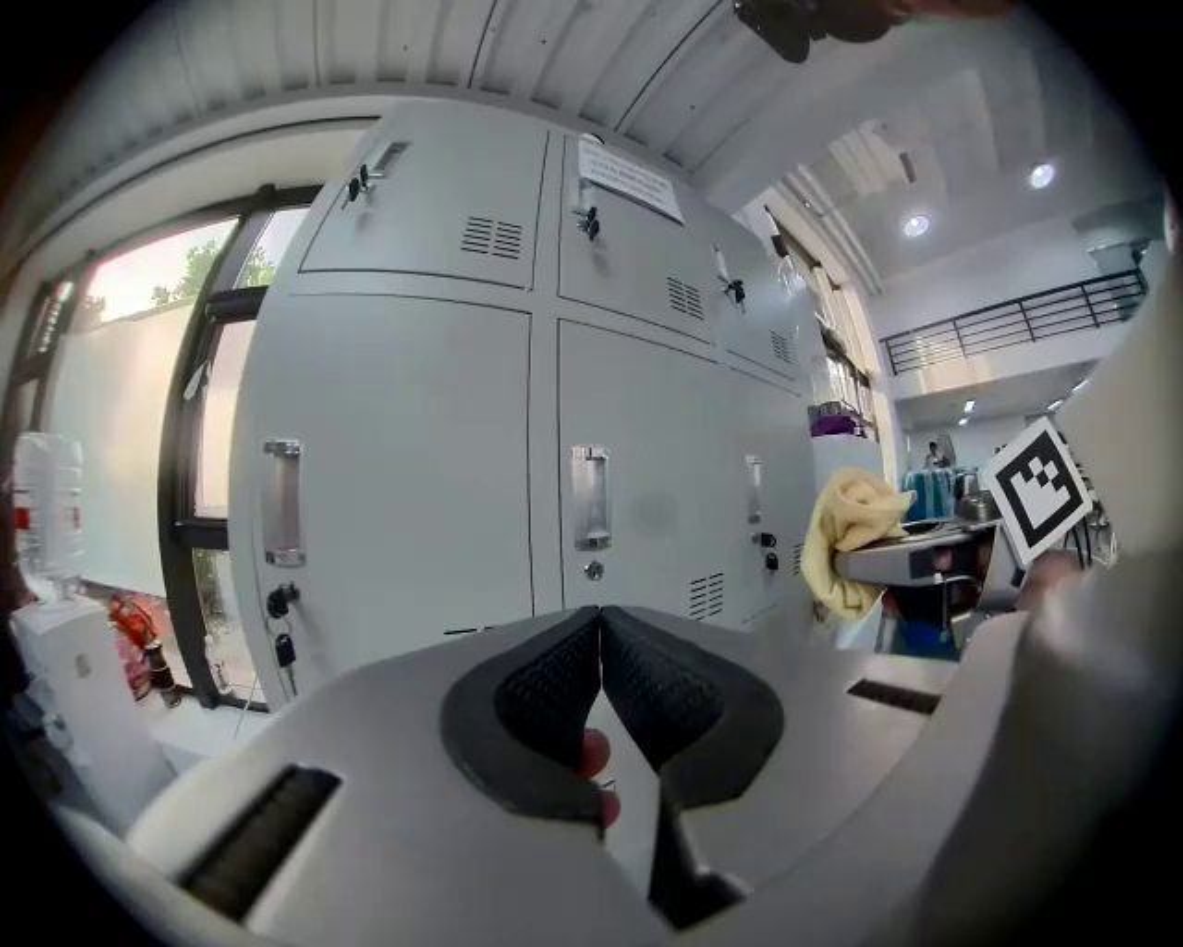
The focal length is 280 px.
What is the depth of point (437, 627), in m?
0.208
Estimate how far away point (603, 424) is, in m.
0.297
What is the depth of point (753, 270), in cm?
51.1
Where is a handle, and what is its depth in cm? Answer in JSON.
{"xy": [588, 459], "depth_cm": 28.7}
